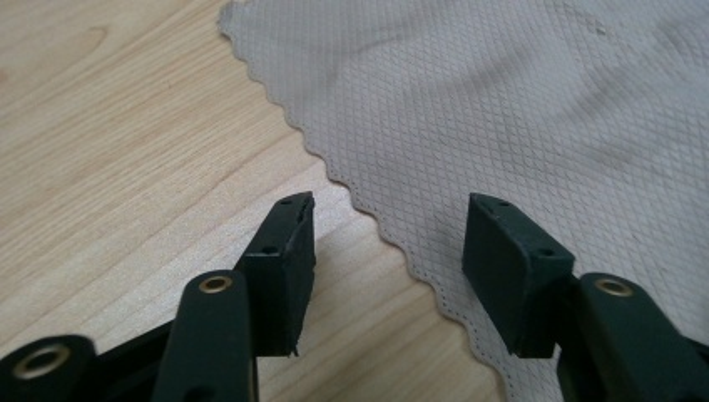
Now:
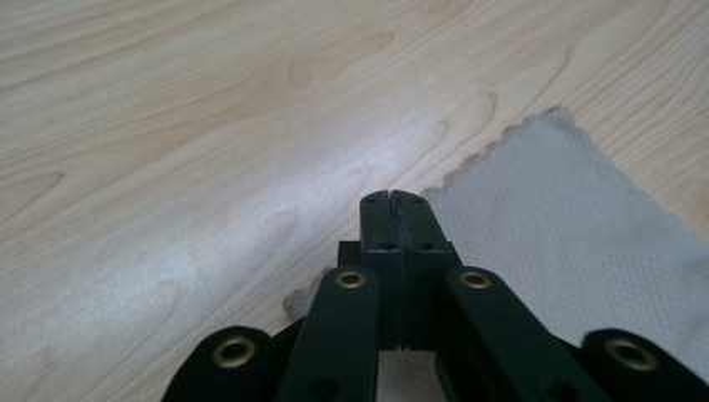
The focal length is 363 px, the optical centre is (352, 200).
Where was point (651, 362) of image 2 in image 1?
on the gripper
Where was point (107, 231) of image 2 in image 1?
[54, 0]
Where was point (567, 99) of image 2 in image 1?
out of view
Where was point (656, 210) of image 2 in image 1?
out of view
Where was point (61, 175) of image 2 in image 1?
out of view
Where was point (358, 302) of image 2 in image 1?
on the gripper
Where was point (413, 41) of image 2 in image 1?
out of view
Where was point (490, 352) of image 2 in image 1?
on the gripper
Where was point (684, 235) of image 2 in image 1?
out of view
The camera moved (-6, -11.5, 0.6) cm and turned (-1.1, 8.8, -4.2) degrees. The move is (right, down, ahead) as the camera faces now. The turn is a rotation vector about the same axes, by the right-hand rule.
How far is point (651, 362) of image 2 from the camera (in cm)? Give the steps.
Same point in image 1: it moves with the camera, so can't triangulate
Depth ≈ 5.5 cm
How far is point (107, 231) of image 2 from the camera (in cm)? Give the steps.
Same point in image 1: (54, 0)
Lens distortion: small
Corrected for the turn = (54, 0) rotated by (1.1, -8.8, 4.2) degrees = (-39, -69)
Disparity in y = -69 − 231 = -300 px
Pixels from centre = -69 − 200 = -269 px
Depth = (focal length × move down − pixels from centre × move ahead) / disparity = (363 × (-11.5) − (-269) × 0.6) / (-300) = (-4174.5 − (-161.4)) / (-300) = -4013.1 / (-300) = 13.4 cm
